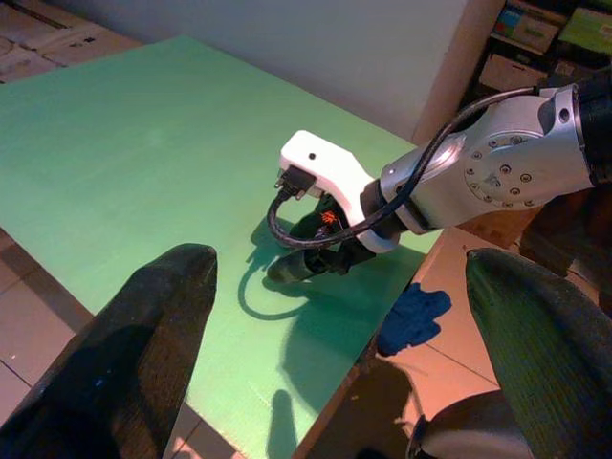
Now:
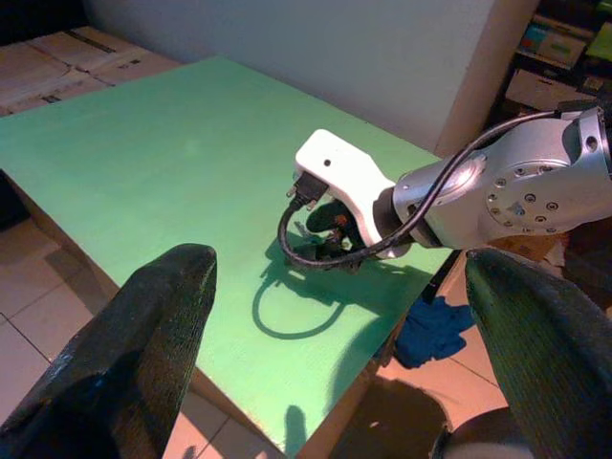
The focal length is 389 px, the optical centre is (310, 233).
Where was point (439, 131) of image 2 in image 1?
[416, 118]
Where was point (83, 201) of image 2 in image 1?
[33, 199]
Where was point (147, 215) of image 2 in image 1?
[107, 214]
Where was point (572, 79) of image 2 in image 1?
[543, 65]
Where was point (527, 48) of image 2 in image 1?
[501, 32]
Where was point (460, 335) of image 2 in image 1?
[435, 321]
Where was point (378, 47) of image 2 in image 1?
[353, 29]
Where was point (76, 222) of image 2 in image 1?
[25, 224]
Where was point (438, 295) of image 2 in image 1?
[413, 281]
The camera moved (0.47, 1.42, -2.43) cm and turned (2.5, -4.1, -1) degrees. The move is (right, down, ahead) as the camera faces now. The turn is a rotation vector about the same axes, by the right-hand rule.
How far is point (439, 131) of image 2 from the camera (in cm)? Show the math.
Same point in image 1: (416, 118)
Lens distortion: small
Without the rotation = (416, 118) rotated by (-2.5, 4.1, 1) degrees = (447, 136)
Shift in x = 447 - 439 = 8 px, too small to triangulate
Depth: about 60.5 cm
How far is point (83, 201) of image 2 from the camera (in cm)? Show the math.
Same point in image 1: (33, 199)
Lens distortion: small
Without the rotation = (33, 199) rotated by (-2.5, 4.1, 1) degrees = (74, 213)
Shift in y = 213 - 201 = 12 px
Pixels from centre = 213 - 233 = -20 px
Depth = (focal length * move down - pixels from centre * move ahead) / shift = (389 * 1.42 - (-20) * (-2.43)) / 12 = (552.38 - 48.6) / 12 = 503.78 / 12 = 42.0 cm
